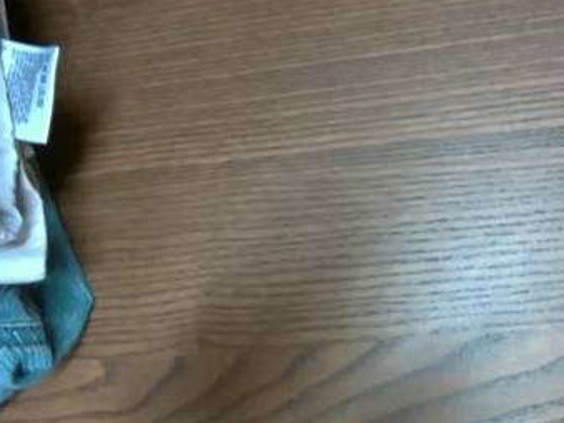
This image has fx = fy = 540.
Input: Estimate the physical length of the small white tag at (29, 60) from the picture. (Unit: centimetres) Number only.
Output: 3.6
